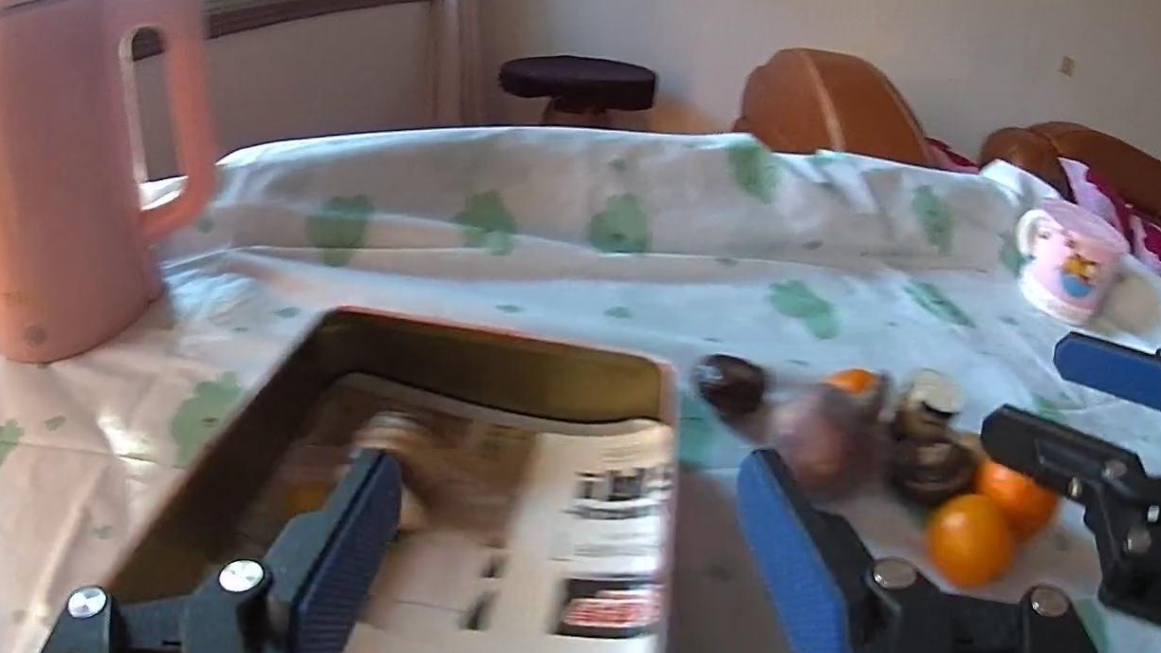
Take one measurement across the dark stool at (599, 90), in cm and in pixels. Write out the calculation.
True size ≈ 55.1 cm
Opposite edges: (502, 87), (655, 92)
Size in pixels = √((655 − 502)² + (92 − 87)²) = 153 px
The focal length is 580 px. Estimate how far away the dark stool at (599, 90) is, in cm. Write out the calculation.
Depth = focal length × true size ÷ size in pixels = 580 × 55.1 ÷ 153 = 208.9 cm
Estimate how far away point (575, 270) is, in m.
0.36
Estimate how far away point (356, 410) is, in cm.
24.0
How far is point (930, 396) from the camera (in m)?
0.24
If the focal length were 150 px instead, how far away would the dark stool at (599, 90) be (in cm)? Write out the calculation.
Depth = focal length × true size ÷ size in pixels = 150 × 55.1 ÷ 153 = 54.0 cm
